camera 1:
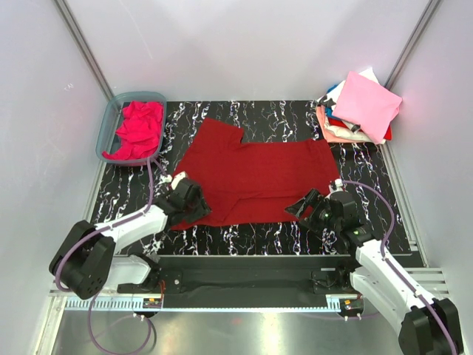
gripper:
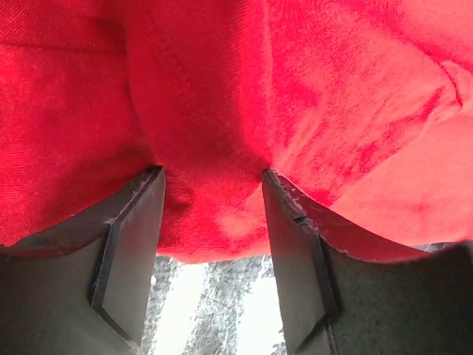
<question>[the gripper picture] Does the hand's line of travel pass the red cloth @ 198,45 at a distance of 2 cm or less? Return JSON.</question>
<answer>{"result": false}</answer>
